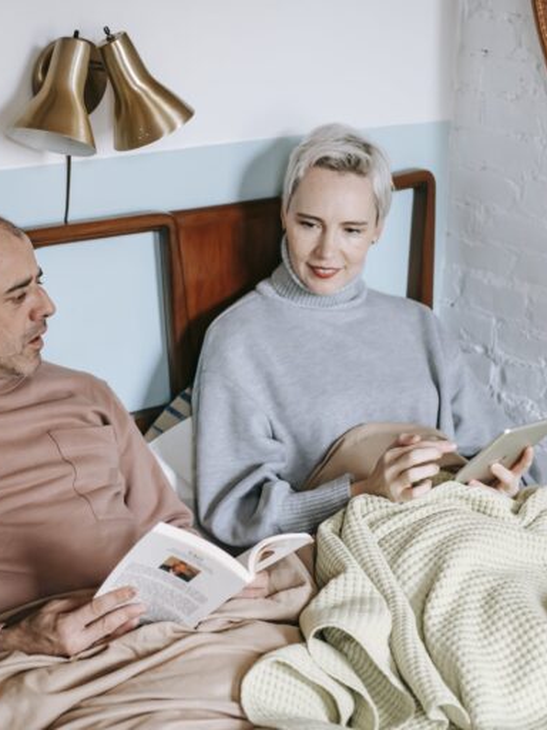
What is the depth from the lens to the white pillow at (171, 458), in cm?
211.9
